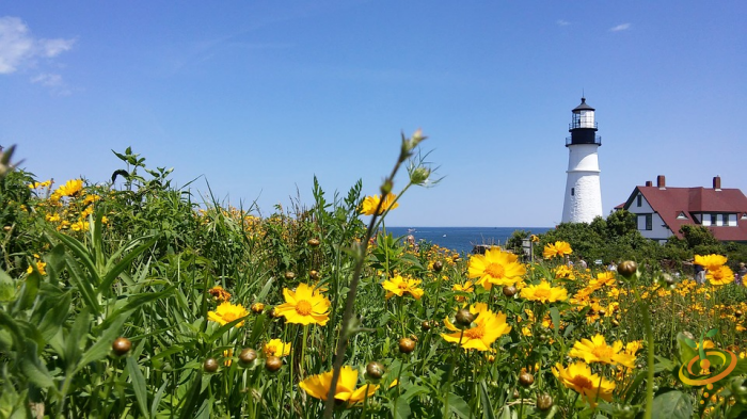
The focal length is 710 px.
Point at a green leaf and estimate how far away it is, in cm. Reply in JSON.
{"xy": [102, 342], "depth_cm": 58.8}
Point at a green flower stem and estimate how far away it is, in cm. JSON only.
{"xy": [356, 279], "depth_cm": 44.6}
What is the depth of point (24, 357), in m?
0.56
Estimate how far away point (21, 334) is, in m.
0.55
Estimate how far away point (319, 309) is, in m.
0.88
